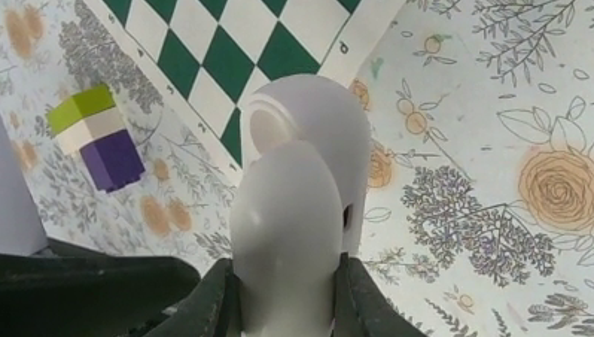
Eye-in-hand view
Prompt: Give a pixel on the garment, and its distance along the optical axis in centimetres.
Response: no garment visible

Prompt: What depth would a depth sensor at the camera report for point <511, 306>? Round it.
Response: 33 cm

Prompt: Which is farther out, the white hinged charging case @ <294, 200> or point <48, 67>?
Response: point <48, 67>

